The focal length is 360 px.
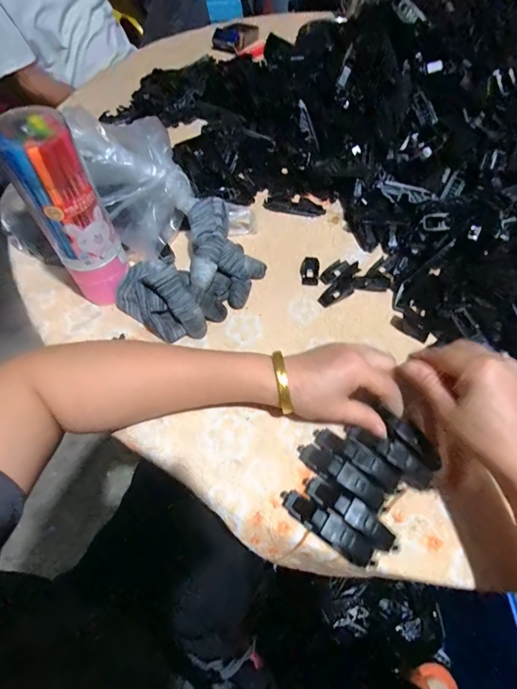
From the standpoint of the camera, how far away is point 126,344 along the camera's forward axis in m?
0.31

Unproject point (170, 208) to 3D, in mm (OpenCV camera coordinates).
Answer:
(-99, -153, 401)

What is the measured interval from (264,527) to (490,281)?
1.076 feet

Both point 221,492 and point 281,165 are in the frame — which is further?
point 281,165

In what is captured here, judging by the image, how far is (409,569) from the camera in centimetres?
27.4

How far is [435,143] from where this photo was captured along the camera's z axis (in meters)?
0.47

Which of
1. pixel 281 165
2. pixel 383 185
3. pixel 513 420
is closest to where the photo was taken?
pixel 513 420

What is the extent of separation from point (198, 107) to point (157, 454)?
55.9 cm

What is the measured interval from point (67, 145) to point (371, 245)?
1.094ft

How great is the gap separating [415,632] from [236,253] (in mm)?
933

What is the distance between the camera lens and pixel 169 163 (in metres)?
0.40

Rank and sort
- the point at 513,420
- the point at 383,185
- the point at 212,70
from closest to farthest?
the point at 513,420, the point at 383,185, the point at 212,70

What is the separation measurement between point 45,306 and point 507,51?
655 mm

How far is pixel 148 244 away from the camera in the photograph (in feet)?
1.36

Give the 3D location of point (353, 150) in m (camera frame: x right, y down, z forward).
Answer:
(0.134, -0.274, 0.504)

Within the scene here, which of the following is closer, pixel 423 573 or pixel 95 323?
pixel 423 573

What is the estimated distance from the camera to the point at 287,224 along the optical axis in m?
0.46

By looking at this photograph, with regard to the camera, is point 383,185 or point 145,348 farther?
point 383,185

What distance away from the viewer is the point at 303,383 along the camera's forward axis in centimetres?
29.8

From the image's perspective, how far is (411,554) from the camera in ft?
0.91

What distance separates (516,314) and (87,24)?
1.36 m

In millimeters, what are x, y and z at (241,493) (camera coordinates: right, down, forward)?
(-14, 125, 299)

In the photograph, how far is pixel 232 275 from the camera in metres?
0.39
